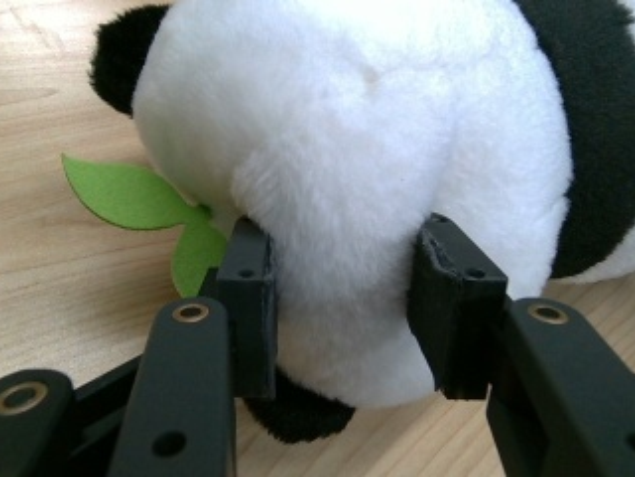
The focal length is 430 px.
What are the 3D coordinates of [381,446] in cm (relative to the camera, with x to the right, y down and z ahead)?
(2.2, 7.2, 15.1)

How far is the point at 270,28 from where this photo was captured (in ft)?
0.336

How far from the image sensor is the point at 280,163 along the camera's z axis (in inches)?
4.03

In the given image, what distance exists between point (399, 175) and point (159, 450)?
0.230 ft

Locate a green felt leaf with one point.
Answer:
(126, 195)

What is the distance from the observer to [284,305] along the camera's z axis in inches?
3.84

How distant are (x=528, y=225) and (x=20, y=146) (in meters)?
0.167

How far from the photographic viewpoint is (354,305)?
9.6cm

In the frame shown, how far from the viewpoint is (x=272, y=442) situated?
136 millimetres

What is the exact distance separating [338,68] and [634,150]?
0.298 ft

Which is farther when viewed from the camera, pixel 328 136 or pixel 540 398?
pixel 328 136

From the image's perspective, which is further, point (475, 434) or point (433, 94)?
point (475, 434)

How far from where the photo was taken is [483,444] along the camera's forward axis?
0.553 feet

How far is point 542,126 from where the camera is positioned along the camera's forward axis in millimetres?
118

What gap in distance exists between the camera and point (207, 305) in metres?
0.072

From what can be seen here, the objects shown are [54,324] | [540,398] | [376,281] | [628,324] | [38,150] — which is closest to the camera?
[540,398]

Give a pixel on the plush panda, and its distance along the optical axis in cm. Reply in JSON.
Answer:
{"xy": [354, 169], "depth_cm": 10.2}

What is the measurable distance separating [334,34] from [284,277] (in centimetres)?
5.8

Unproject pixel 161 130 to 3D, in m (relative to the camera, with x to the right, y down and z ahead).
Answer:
(-0.043, -0.030, 0.116)
